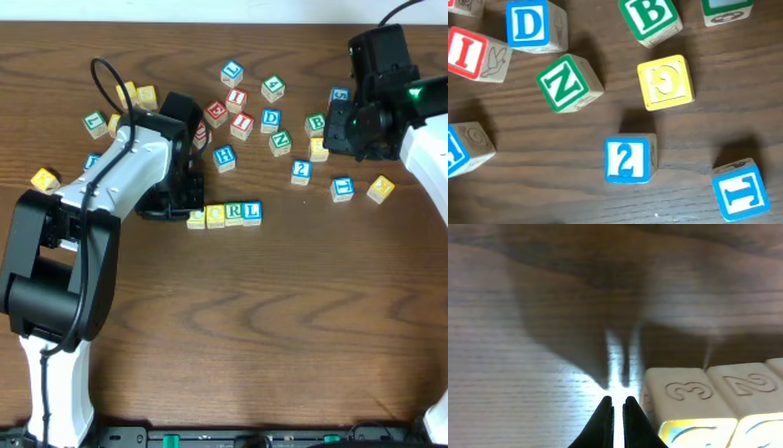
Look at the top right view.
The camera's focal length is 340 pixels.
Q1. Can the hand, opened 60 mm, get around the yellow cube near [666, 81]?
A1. yes

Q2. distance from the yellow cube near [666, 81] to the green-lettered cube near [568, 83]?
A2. 65 mm

